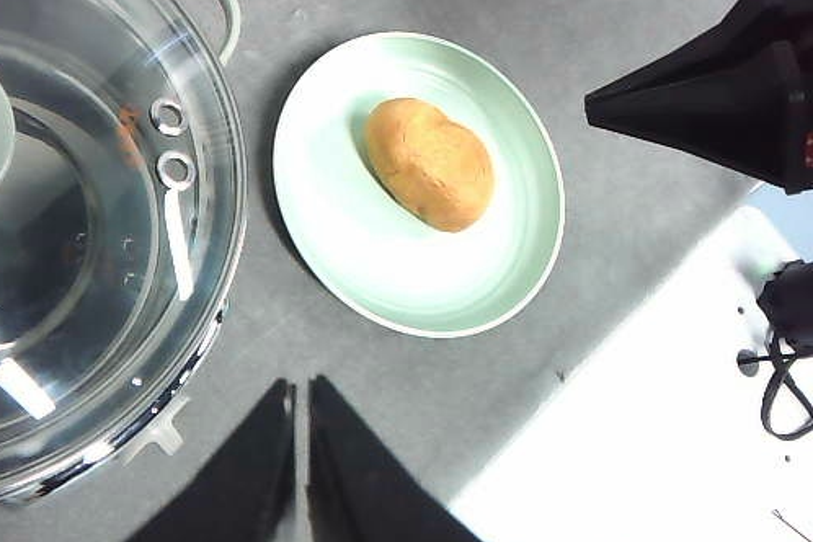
Q: is the plate over 40 cm wide
True or false?
A: false
Q: Give your best guess for how wide the potato is.
A: approximately 6.0 cm
Q: how long the potato is?
A: approximately 9.2 cm
Q: The plate is how far from the camera?
A: approximately 47.5 cm
